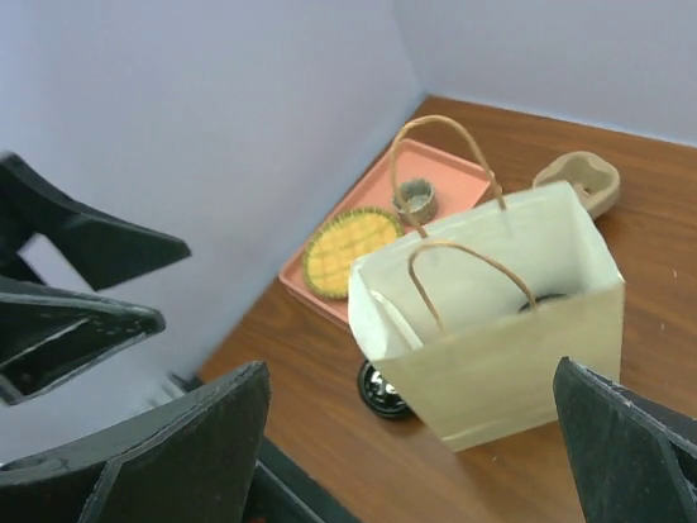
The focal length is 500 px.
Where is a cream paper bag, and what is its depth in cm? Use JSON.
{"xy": [437, 298], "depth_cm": 53.7}
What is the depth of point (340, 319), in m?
0.76
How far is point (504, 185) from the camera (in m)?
0.82
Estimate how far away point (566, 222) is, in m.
0.47
